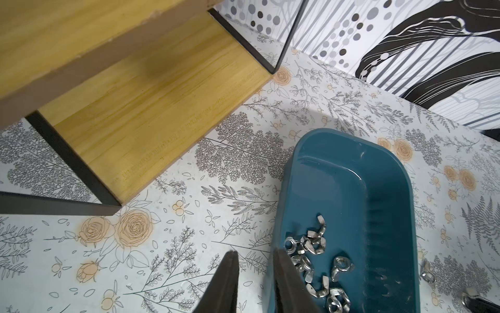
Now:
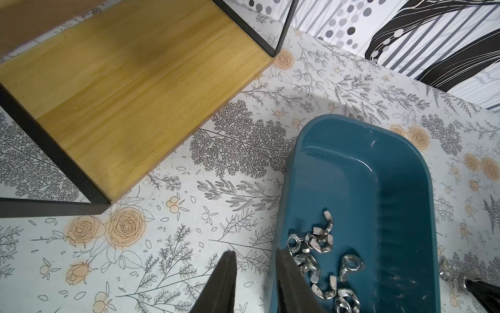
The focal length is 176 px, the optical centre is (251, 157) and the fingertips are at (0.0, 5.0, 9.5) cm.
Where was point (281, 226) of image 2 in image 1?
[278, 229]
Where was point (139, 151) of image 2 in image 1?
[148, 157]
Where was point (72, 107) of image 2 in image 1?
[87, 115]
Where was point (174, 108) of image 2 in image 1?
[182, 118]
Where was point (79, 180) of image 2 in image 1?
[92, 183]
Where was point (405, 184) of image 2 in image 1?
[390, 191]
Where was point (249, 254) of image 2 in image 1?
[249, 255]
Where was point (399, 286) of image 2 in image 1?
[386, 286]
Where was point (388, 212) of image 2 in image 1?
[376, 217]
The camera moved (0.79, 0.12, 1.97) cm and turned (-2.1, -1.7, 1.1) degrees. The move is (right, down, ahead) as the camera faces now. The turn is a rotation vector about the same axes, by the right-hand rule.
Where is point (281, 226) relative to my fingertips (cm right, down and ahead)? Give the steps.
Match in image 1: (278, 229)
Lens distortion: small
Corrected for the turn = (278, 229) rotated by (2.1, 1.7, -1.1) degrees = (284, 221)
Disparity in y = 221 - 226 = -5 px, too small to triangulate
Depth ≈ 17.3 cm
Right of the camera ≈ 2.9 cm
Down from the camera ≈ 6.4 cm
Offset = (right, down, depth) - fingertips = (2.9, 6.4, 17.3) - (0.0, 5.0, 9.5) = (2.9, 1.4, 7.8) cm
Between the fingers? no
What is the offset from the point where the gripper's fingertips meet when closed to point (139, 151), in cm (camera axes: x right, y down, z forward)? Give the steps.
Match in image 1: (148, 157)
Lens distortion: small
Corrected for the turn = (148, 157) rotated by (2.1, 1.7, -1.1) degrees = (155, 152)
Disparity in x = 155 - 139 = 16 px
Pixels from centre = 155 - 251 = -96 px
Depth = (focal length · move right - pixels from centre · move ahead) / disparity = (176 · 0.79 - (-96) · 1.97) / 16 = (139.04 - (-189.12)) / 16 = 328.16 / 16 = 20.5 cm
Right of the camera = (x - centre x) · depth / focal length = (139 - 251) · 20.5 / 176 = -13.0 cm
Down from the camera = (y - centre y) · depth / focal length = (151 - 157) · 20.5 / 176 = -0.7 cm
Offset = (right, down, depth) - fingertips = (-13.0, -0.7, 20.5) - (0.0, 5.0, 9.5) = (-13.0, -5.7, 11.0) cm
Between the fingers? no
